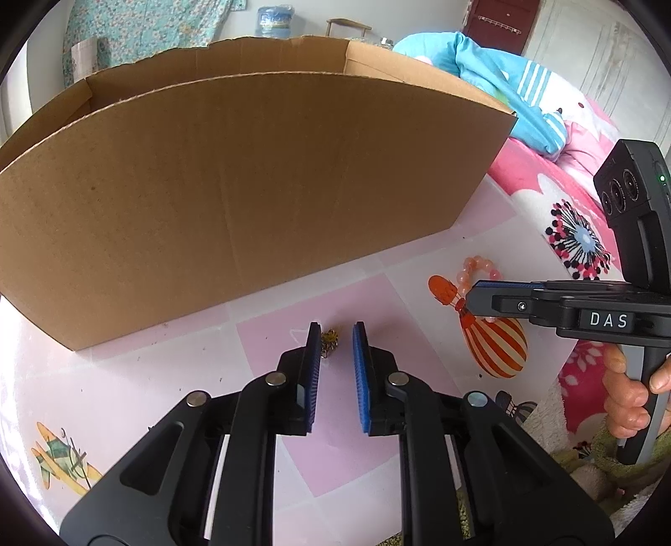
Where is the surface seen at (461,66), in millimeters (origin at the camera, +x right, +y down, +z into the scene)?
(279, -453, 397)

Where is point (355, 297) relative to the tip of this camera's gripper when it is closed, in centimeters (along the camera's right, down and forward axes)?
(1.1, -1.8, 1.6)

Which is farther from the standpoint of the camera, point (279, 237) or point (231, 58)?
point (231, 58)

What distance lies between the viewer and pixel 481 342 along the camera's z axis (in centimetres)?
14.1

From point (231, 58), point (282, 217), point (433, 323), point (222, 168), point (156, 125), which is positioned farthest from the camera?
point (231, 58)

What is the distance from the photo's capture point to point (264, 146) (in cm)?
6.8

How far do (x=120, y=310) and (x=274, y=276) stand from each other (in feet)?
0.270

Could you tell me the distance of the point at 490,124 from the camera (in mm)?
105

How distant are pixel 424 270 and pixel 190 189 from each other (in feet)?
0.482

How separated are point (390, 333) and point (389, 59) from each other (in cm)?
23.2

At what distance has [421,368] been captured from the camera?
0.126 meters

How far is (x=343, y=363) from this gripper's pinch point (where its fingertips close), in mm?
16

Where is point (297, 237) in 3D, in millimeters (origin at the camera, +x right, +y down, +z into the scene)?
(-18, -13, 114)

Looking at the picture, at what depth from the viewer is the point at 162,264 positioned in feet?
0.273

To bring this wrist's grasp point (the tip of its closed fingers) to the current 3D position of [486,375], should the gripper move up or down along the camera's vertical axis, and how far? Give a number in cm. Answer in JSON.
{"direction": "down", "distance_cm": 3.1}

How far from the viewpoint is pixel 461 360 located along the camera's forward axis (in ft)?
0.434

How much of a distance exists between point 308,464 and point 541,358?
175mm

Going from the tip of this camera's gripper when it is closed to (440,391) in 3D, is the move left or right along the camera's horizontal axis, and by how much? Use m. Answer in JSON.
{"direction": "right", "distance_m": 0.056}

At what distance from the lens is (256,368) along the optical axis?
0.368 feet

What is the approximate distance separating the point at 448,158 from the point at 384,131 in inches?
2.07

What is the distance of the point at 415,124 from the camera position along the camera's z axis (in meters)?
0.086

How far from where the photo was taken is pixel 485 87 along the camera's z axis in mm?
369

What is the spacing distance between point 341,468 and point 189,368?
85 millimetres

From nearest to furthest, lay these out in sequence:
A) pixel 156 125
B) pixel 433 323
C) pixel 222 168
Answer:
pixel 156 125 → pixel 222 168 → pixel 433 323

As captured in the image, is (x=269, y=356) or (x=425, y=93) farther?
(x=269, y=356)

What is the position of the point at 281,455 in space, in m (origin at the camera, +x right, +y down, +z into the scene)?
(-0.025, 0.083, 0.090)

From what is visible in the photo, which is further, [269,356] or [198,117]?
[269,356]
